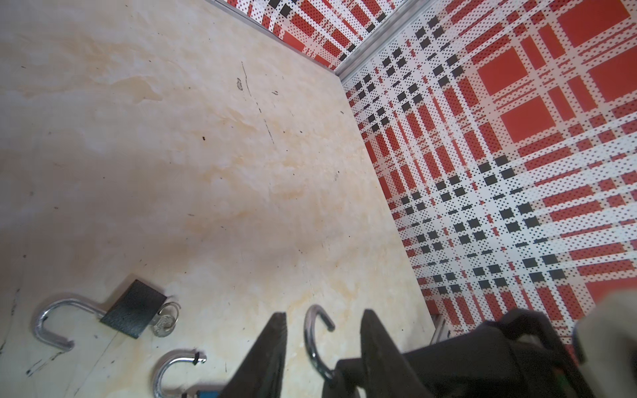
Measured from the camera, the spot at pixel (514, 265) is 52 centimeters away.
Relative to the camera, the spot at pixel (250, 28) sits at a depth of 44 centimeters.
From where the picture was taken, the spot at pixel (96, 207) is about 19 centimeters away.
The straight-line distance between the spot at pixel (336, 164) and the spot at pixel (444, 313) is 49 centimeters.
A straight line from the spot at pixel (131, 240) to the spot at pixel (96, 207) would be 4 centimeters long.
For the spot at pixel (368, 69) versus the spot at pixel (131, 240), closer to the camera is the spot at pixel (131, 240).
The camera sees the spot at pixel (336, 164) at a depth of 49 centimeters.
